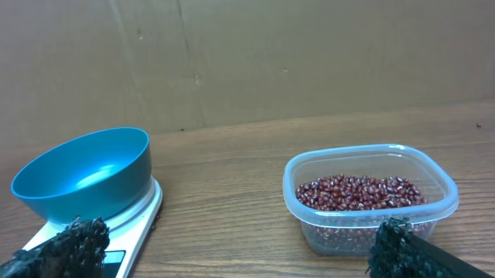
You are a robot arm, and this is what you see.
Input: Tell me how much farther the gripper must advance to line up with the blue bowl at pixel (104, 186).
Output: 18.2 cm
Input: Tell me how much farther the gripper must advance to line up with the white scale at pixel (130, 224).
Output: 19.5 cm
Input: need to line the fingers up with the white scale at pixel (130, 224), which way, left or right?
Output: left
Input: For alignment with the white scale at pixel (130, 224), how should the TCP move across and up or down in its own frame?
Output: 14.3 cm to the left; 17.6 cm down
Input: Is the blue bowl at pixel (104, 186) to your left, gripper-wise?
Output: yes
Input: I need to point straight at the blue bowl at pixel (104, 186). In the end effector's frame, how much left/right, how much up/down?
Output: 15.6 cm to the left; 10.9 cm down
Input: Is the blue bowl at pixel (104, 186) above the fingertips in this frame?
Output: yes
